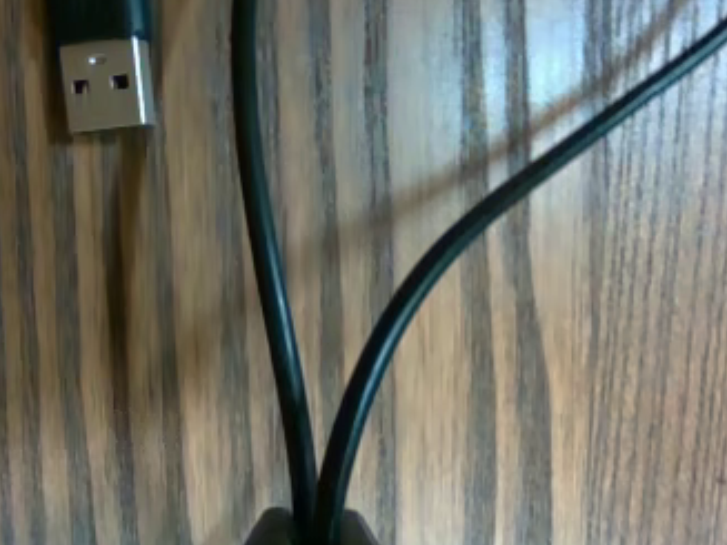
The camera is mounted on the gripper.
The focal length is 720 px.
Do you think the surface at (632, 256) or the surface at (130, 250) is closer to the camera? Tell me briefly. The surface at (130, 250), I think.
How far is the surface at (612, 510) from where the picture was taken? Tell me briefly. The camera is 14.5 cm from the surface at (612, 510).
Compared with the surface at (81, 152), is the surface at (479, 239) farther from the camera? Yes.
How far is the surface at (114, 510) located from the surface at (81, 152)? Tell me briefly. Estimated: 5.7 cm.
